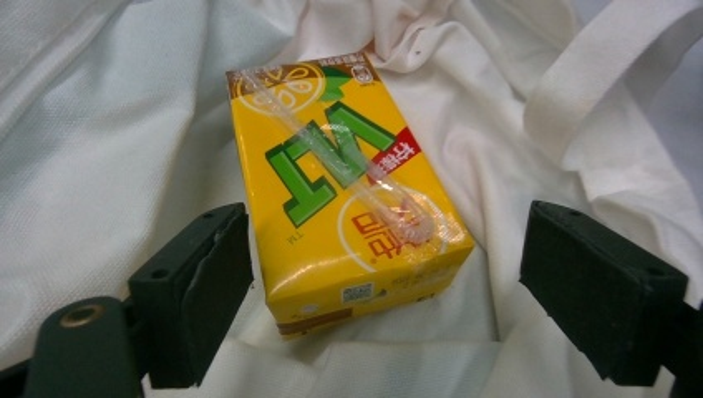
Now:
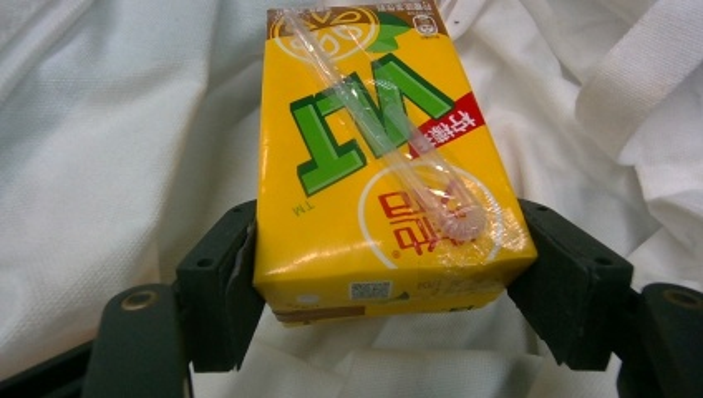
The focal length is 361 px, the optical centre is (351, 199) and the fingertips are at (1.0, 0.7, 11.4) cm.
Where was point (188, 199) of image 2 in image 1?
[177, 217]
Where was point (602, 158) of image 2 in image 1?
[551, 166]
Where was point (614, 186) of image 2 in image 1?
[564, 191]
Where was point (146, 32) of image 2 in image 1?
[139, 67]
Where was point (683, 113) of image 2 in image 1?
[614, 124]
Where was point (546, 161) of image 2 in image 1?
[504, 172]
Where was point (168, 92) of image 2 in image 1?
[158, 118]
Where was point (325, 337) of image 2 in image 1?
[317, 340]
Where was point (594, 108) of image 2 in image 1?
[537, 122]
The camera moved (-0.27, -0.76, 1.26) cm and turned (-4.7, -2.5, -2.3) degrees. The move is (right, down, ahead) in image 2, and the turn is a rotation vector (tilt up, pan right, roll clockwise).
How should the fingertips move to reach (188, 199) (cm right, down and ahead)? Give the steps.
Same point in image 1: (177, 217)
Lens distortion: small
Corrected for the turn = (177, 217) rotated by (4.7, 2.5, 2.3) degrees = (196, 181)
Disparity in y = 181 - 199 = -18 px
Pixels from centre = 181 - 199 = -18 px
Depth = (focal length * move down - pixels from centre * move ahead) / disparity = (361 * (-0.76) - (-18) * 1.26) / (-18) = (-274.36 - (-22.68)) / (-18) = -251.68 / (-18) = 14.0 cm
Right of the camera = (x - centre x) * depth / focal length = (188 - 351) * 14.0 / 361 = -6.3 cm
Down from the camera = (y - centre y) * depth / focal length = (199 - 199) * 14.0 / 361 = 0.0 cm
From the fingertips = (right, down, depth) - fingertips = (-6.3, 0.0, 14.0) - (1.0, 0.7, 11.4) = (-7.3, -0.7, 2.6) cm
Between the fingers? no
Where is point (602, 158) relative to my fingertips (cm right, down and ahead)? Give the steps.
Same point in image 1: (551, 166)
Lens distortion: small
Corrected for the turn = (551, 166) rotated by (4.7, 2.5, 2.3) degrees = (576, 143)
Disparity in x = 576 - 602 = -26 px
Pixels from centre = 576 - 351 = 225 px
Depth = (focal length * move right - pixels from centre * move ahead) / disparity = (361 * (-0.27) - 225 * 1.26) / (-26) = (-97.47 - 283.5) / (-26) = -380.97 / (-26) = 14.7 cm
Right of the camera = (x - centre x) * depth / focal length = (602 - 351) * 14.7 / 361 = 10.2 cm
Down from the camera = (y - centre y) * depth / focal length = (158 - 199) * 14.7 / 361 = -1.7 cm
From the fingertips = (right, down, depth) - fingertips = (10.2, -1.7, 14.7) - (1.0, 0.7, 11.4) = (9.2, -2.4, 3.3) cm
Between the fingers? no
